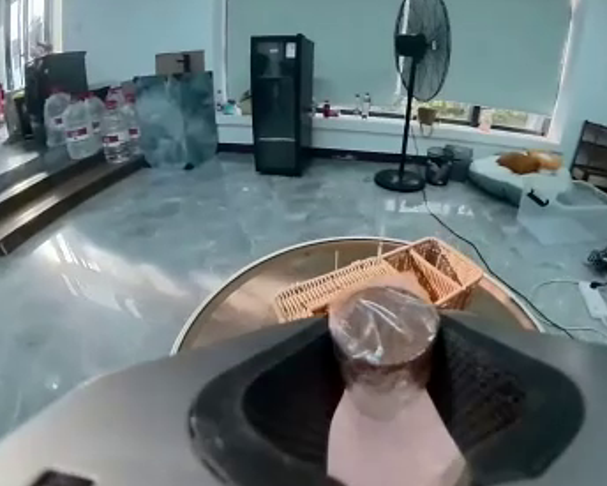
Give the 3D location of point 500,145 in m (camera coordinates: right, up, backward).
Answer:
(1.976, 0.932, -2.083)

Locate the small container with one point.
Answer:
[385,329]

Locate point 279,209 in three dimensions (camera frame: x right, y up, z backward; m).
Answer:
(-0.159, 0.216, -1.787)

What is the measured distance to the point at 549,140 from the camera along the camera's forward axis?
1.918 m

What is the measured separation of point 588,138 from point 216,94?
4.119 m

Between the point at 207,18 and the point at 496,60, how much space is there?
2.997m

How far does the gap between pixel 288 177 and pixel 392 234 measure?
1.079 metres

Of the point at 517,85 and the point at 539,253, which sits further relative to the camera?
the point at 517,85

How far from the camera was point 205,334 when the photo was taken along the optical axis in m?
0.496

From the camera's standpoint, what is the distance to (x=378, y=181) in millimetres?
2043

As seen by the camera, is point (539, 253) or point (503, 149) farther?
point (503, 149)

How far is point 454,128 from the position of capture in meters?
2.168

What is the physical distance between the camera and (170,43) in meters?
2.337

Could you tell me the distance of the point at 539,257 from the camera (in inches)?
45.23

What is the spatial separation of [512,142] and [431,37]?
4.566 feet

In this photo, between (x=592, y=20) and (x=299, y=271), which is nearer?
(x=299, y=271)

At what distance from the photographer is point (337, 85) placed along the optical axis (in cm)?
234.0

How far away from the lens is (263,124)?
2.015 meters

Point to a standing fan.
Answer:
(420, 80)
